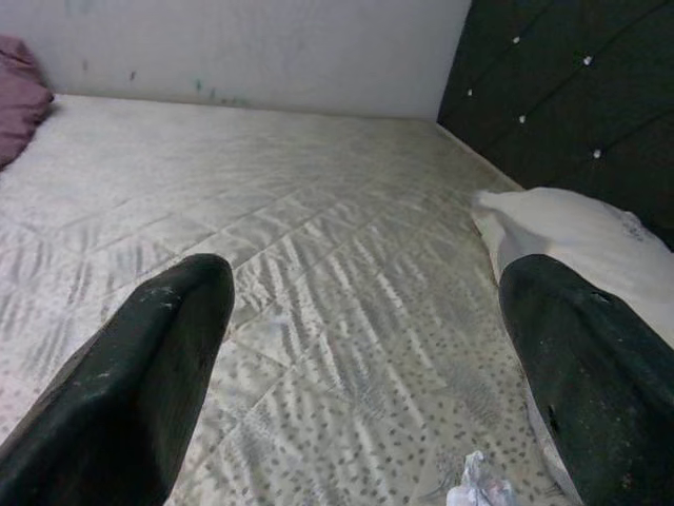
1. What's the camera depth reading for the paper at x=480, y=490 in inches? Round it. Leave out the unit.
17
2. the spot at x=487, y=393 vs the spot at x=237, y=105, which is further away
spot at x=237, y=105
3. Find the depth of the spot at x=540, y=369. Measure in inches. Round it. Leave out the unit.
3
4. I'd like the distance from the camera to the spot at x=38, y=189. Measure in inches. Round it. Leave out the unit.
30
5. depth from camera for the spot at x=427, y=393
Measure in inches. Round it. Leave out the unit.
22
